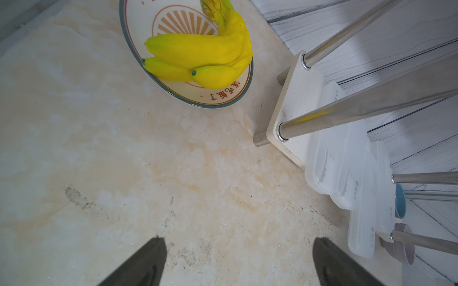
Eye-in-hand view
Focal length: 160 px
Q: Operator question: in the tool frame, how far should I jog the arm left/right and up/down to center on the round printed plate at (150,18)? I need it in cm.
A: Left by 11.5 centimetres and up by 14.1 centimetres
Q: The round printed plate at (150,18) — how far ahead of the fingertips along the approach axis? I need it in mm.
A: About 211 millimetres
